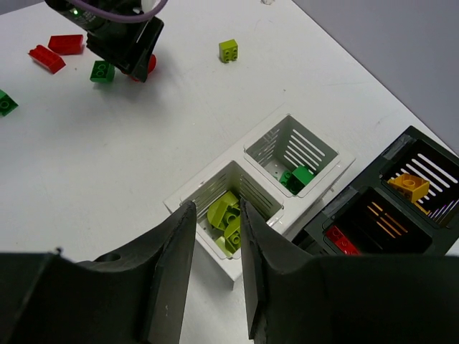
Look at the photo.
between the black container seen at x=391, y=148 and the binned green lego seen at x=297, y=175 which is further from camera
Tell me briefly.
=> Farther: the binned green lego
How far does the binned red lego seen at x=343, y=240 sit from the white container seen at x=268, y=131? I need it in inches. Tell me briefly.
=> Straight line: 6.7 in.
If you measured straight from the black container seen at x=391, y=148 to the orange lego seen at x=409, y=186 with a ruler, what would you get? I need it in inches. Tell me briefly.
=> Around 2.6 in.
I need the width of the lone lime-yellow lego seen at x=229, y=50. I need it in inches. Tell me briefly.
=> 1.4 in
